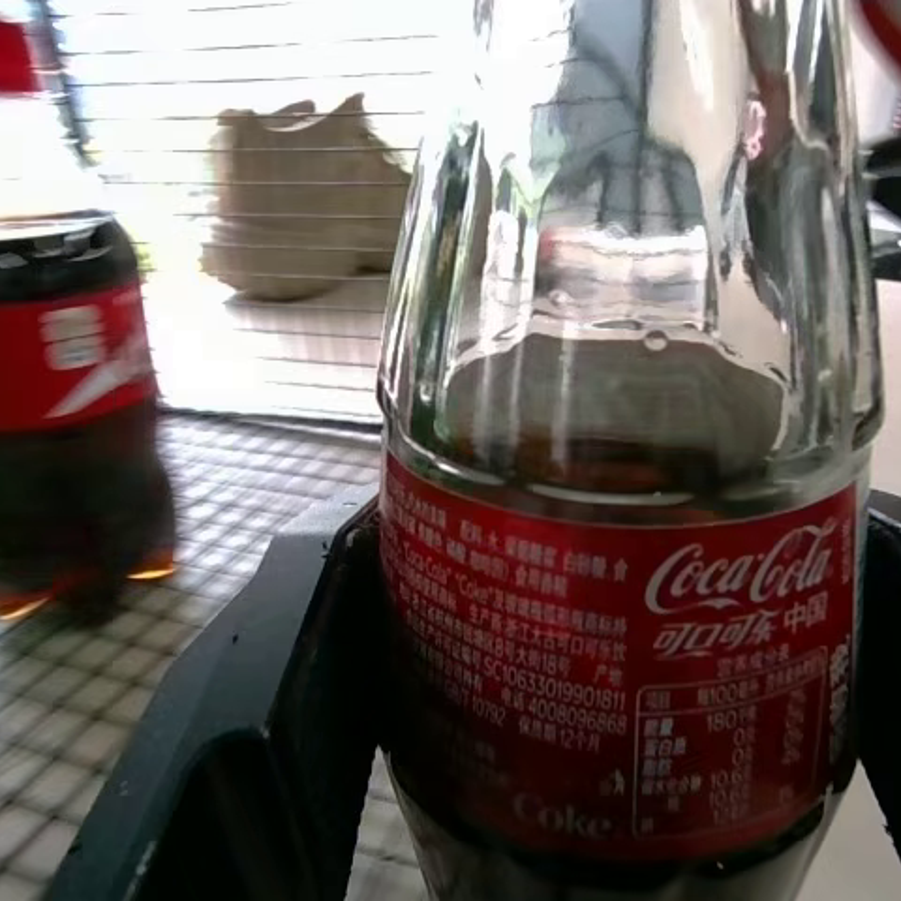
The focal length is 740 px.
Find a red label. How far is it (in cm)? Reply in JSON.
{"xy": [639, 686], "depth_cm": 5.9}
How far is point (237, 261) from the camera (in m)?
0.521
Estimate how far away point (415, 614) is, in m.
0.067
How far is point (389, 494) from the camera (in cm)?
6.9
